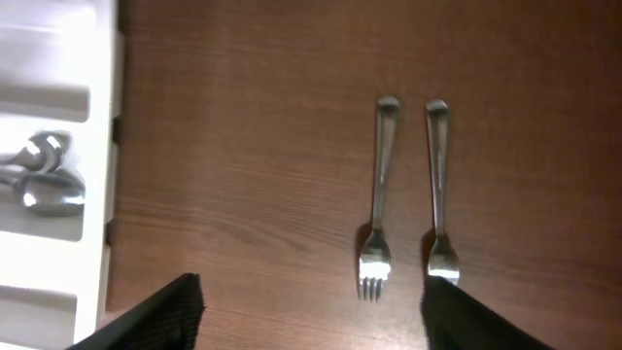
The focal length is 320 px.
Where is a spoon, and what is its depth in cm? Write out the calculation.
Position in the image: (49, 192)
Edge pixels: (41, 215), (42, 173)
Size in pixels = sqrt((42 - 41)^2 + (215 - 173)^2) = 42 px
True size ≈ 4.2 cm
Depth = focal length * true size / size in pixels = 320 * 4.2 / 42 = 32.0 cm
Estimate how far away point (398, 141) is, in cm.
28.3
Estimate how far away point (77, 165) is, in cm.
31.3
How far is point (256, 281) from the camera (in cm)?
30.5
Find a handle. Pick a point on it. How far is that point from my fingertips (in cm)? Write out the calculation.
Where the fingertips would meet: at (307, 289), depth ≈ 9.5 cm
Handle: at (387, 102), depth ≈ 28.2 cm
Ahead = object depth - fingertip depth = 28.2 - 9.5 = 18.7 cm
Right of the fingertips ≈ 7.1 cm
Down from the fingertips ≈ -9.9 cm
Total distance = sqrt(ahead^2 + right^2 + down^2) = sqrt(18.7^2 + 7.1^2 + (-9.9)^2) = 22.3 cm
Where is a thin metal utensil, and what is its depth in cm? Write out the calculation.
Position in the image: (374, 259)
Edge pixels: (372, 300), (384, 98)
Size in pixels = sqrt((384 - 372)^2 + (300 - 98)^2) = 202 px
True size ≈ 18.6 cm
Depth = focal length * true size / size in pixels = 320 * 18.6 / 202 = 29.5 cm
